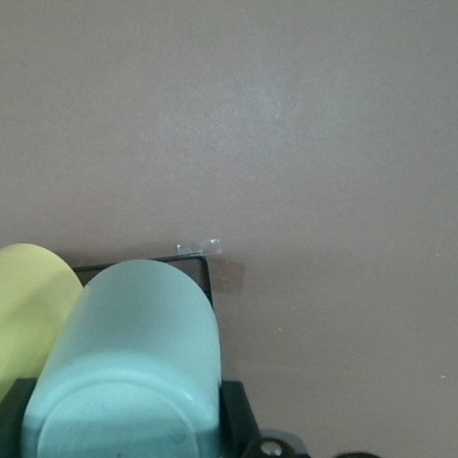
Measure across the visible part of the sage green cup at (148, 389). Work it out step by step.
Physical size: about 5.2 cm
Endpoints: (35, 389), (218, 389)
Apparent size = 218 - 35 = 183 px
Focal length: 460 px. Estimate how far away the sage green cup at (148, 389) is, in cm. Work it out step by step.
Depth = focal length * physical size / apparent size = 460 * 5.2 / 183 = 13.1 cm
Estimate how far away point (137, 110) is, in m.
0.32
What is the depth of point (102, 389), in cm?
12.0
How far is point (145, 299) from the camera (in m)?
0.16
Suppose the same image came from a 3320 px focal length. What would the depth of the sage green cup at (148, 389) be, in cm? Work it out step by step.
Depth = focal length * physical size / apparent size = 3320 * 5.2 / 183 = 94.3 cm
